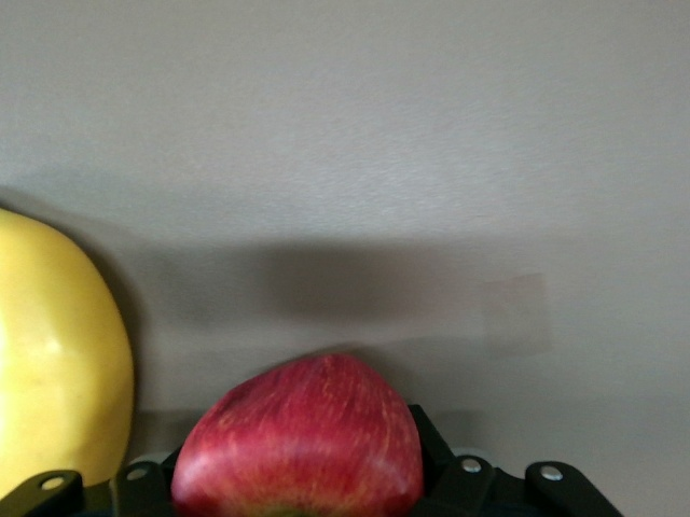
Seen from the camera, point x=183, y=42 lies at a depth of 14.5 centimetres.
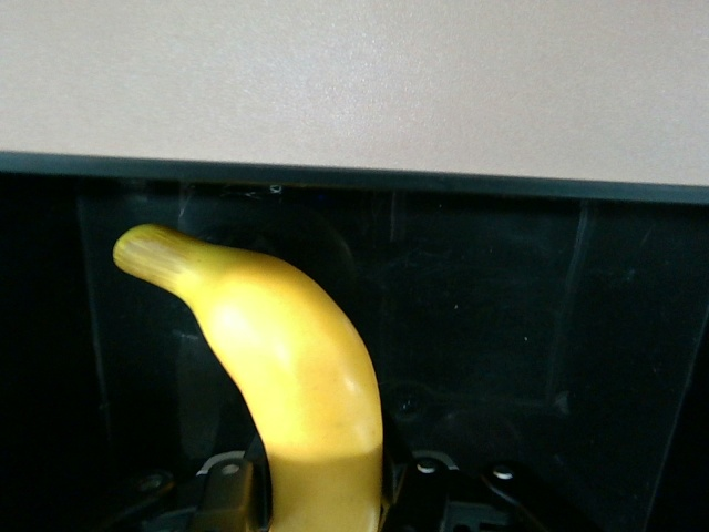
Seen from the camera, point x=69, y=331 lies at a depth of 18.1 centimetres.
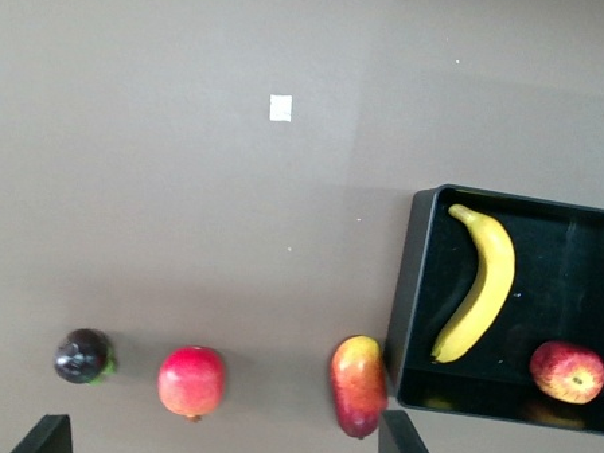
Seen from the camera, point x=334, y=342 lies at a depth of 65.5 centimetres.
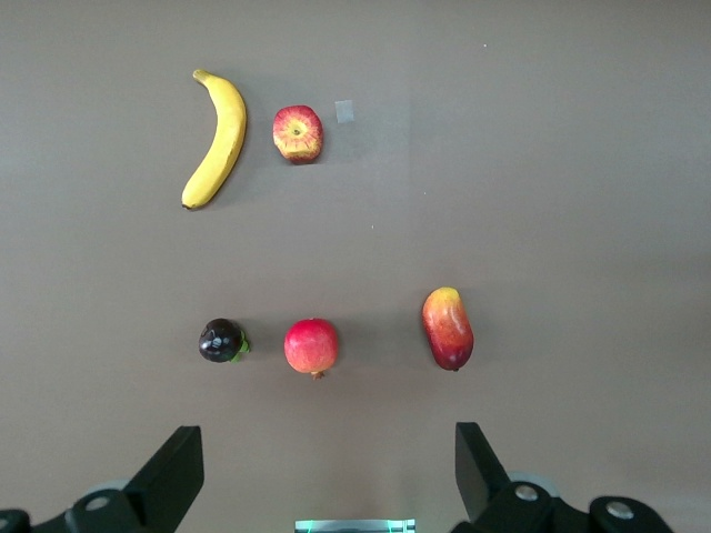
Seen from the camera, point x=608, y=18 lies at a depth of 58.6 centimetres.
